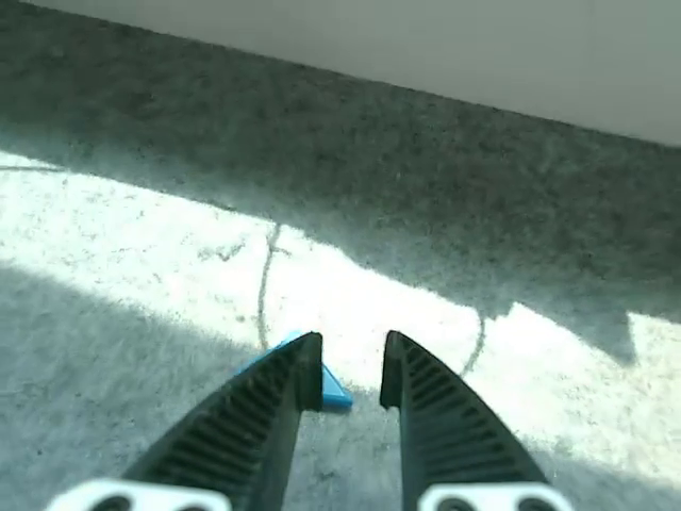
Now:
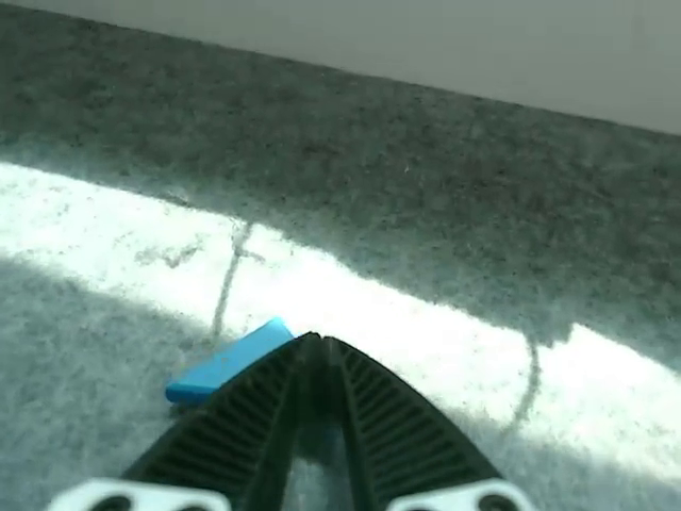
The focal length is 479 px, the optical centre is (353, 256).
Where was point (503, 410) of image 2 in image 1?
[456, 364]
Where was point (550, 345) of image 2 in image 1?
[494, 318]
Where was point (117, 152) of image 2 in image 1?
[172, 163]
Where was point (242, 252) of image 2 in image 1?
[274, 248]
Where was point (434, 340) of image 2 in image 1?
[413, 315]
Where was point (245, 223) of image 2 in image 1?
[275, 223]
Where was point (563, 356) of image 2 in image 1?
[503, 325]
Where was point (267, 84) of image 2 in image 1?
[285, 93]
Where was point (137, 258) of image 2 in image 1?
[199, 254]
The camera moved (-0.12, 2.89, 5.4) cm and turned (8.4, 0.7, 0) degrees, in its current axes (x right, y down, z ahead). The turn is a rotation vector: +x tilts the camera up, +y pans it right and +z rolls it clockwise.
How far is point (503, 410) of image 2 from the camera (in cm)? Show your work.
Match in image 1: (456, 364)
Lens distortion: small
Without the rotation = (456, 364) rotated by (-8.4, -0.7, 0) degrees = (454, 440)
Disparity in x = 454 - 503 = -49 px
Pixels from centre = 454 - 353 = 101 px
Depth = (focal length * move right - pixels from centre * move ahead) / disparity = (479 * (-0.12) - 101 * 5.4) / (-49) = (-57.48 - 545.4) / (-49) = -602.88 / (-49) = 12.3 cm
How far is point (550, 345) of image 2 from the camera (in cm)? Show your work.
Match in image 1: (494, 318)
Lens distortion: small
Without the rotation = (494, 318) rotated by (-8.4, -0.7, 0) degrees = (492, 391)
Disparity in x = 492 - 550 = -58 px
Pixels from centre = 492 - 353 = 139 px
Depth = (focal length * move right - pixels from centre * move ahead) / disparity = (479 * (-0.12) - 139 * 5.4) / (-58) = (-57.48 - 750.6) / (-58) = -808.08 / (-58) = 13.9 cm
